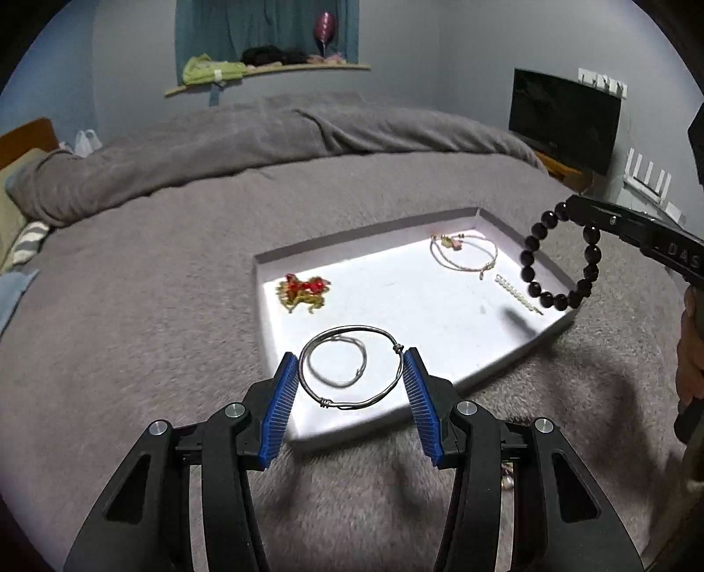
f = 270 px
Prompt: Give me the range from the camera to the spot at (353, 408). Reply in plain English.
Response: That's 17.7cm.

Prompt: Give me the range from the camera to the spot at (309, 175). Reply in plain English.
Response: That's 51.1cm.

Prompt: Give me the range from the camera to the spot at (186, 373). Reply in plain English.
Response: That's 19.4cm.

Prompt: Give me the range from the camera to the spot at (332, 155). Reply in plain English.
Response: That's 60.1cm.

